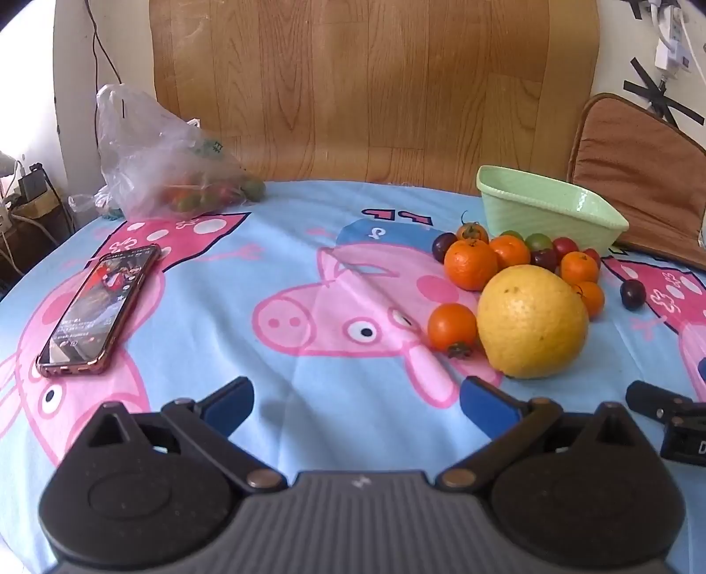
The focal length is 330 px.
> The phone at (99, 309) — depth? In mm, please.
About 205 millimeters.
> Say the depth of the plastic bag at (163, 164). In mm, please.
About 323 millimeters.
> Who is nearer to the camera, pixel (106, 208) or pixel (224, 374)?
Pixel (224, 374).
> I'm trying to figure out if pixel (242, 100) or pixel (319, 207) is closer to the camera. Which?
Pixel (319, 207).
